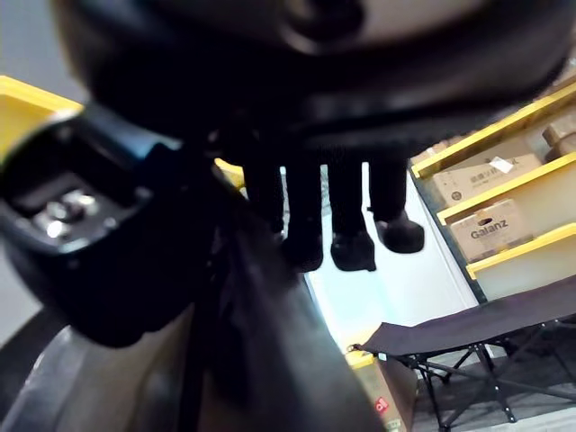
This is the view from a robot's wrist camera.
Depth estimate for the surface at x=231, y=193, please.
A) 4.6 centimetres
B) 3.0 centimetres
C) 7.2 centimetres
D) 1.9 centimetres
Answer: C
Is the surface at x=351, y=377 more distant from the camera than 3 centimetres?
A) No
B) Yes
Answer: B
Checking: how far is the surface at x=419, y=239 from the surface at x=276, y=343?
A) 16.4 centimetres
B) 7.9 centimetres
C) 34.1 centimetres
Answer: B
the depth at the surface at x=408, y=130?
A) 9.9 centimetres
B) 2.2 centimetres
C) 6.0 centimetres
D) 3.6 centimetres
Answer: C
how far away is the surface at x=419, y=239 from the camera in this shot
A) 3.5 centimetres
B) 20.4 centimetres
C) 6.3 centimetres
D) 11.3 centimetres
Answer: D
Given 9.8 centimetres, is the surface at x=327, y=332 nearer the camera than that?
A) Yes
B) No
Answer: A
